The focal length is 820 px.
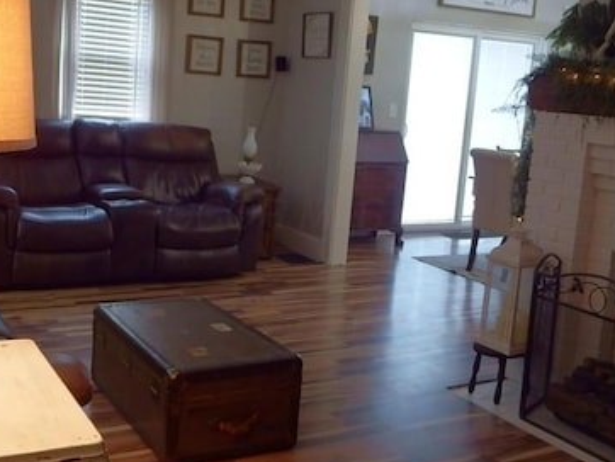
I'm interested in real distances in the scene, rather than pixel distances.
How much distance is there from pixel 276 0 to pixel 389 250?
220 centimetres

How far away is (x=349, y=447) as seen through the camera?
3.01m

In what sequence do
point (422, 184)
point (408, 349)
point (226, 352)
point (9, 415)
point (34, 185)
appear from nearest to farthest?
point (9, 415)
point (226, 352)
point (408, 349)
point (34, 185)
point (422, 184)

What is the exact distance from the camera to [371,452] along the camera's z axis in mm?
2984

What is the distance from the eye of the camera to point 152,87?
5907 mm

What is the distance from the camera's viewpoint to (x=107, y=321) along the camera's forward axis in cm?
318

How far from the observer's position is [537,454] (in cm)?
308

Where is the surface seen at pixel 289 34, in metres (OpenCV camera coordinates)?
(-0.14, -1.55, 6.40)

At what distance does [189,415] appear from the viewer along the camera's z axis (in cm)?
270

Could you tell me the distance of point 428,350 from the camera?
4.19 m

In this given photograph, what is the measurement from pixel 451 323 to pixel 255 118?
260 centimetres

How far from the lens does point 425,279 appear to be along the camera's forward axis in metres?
5.77

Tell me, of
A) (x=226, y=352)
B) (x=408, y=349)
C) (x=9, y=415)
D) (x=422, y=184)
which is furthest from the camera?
(x=422, y=184)

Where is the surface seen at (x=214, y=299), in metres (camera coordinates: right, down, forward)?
(-0.55, 0.41, 4.86)

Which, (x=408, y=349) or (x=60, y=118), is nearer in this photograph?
(x=408, y=349)

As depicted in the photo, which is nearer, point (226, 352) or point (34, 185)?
point (226, 352)

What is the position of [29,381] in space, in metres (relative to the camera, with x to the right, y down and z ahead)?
(-0.55, 0.30, 1.61)

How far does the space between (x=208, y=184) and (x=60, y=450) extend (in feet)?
14.7

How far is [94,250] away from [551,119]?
271 centimetres

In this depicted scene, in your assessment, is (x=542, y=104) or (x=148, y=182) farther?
(x=148, y=182)

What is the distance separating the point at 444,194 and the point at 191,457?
5.57m

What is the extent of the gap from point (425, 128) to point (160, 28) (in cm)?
290

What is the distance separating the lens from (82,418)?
1465 millimetres
